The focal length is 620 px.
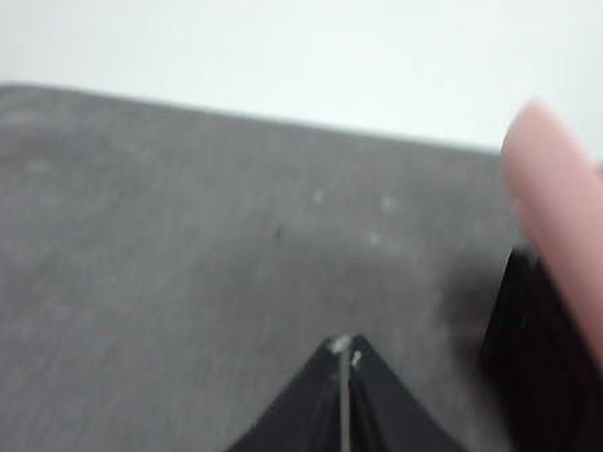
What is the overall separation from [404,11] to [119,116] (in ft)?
1.09

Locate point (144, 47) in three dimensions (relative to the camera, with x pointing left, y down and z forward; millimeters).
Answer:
(175, -200, 703)

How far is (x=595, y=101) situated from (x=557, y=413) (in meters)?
0.52

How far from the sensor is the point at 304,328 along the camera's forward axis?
1.280 feet

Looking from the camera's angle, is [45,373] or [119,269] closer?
[45,373]

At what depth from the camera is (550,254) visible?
234 millimetres

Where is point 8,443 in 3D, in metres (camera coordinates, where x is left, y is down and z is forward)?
(0.129, 0.096, 0.290)

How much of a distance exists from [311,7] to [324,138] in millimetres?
148

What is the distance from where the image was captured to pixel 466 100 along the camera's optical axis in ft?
2.28

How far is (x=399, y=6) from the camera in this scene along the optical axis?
65.7 centimetres

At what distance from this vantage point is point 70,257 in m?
0.43

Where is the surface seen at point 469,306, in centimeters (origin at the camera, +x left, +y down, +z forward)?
(-11.9, 5.7, 43.5)

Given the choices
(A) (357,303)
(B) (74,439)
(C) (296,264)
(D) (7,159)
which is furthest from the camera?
(D) (7,159)

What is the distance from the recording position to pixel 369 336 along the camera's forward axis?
0.39 m

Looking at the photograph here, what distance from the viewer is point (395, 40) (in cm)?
67.4

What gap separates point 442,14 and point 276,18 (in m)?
0.18

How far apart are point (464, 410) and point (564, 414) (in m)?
0.09

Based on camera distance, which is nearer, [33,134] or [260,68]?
[33,134]

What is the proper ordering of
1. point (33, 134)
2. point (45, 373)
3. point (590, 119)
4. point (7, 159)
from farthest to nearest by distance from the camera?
point (590, 119), point (33, 134), point (7, 159), point (45, 373)

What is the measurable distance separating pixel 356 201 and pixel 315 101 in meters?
0.19

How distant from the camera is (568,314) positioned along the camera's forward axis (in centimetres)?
28.5

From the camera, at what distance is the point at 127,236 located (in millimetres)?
468
